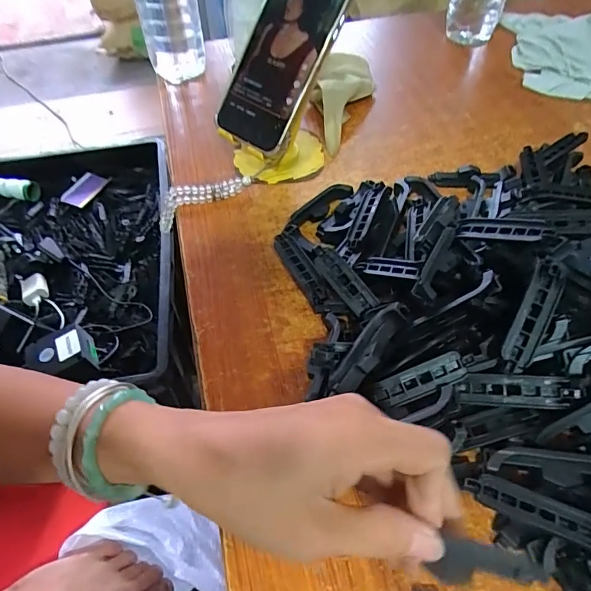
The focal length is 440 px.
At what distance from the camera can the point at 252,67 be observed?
1.306 ft

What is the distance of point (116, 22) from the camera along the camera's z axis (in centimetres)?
172.4

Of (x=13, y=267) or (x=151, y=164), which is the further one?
(x=151, y=164)

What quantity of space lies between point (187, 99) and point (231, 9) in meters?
0.119

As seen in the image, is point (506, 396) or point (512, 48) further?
point (512, 48)

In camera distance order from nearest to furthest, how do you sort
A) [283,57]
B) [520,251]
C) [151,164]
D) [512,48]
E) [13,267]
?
[520,251]
[283,57]
[512,48]
[13,267]
[151,164]

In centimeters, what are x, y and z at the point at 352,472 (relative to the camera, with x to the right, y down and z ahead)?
(2.1, 6.7, 16.7)

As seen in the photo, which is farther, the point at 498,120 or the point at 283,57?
the point at 498,120

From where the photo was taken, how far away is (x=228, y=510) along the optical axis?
0.557ft

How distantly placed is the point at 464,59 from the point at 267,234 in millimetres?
419

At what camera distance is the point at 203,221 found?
403 mm

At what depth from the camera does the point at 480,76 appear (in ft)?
1.888

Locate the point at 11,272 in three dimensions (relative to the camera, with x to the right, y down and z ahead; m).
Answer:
(-0.515, -0.043, 0.786)

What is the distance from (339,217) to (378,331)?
0.134m

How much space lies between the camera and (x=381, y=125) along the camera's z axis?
0.490 m

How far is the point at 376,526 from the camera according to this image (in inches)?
6.69

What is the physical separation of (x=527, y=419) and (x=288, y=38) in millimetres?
351

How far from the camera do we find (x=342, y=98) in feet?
1.520

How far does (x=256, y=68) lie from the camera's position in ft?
1.305

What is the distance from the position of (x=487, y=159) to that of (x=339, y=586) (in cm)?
40.3

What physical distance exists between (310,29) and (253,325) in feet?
0.836

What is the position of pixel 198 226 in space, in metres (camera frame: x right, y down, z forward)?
(-0.089, -0.064, 0.401)

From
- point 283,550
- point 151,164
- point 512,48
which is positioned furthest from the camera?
point 151,164
